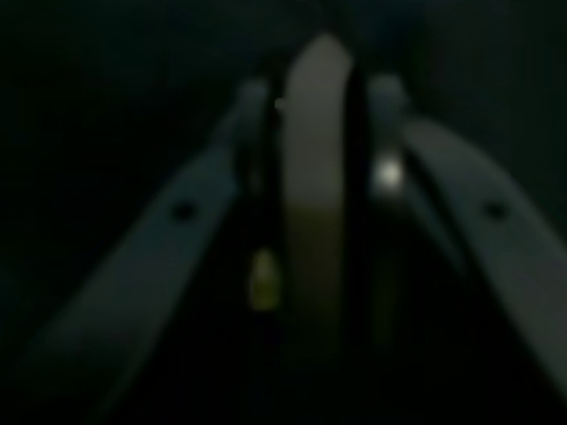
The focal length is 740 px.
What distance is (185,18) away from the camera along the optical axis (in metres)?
0.15

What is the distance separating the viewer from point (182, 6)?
152mm

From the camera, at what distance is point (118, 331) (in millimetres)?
69

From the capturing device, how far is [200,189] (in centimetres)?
9.1

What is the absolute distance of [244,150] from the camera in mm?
98

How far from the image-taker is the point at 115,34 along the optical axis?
0.507ft
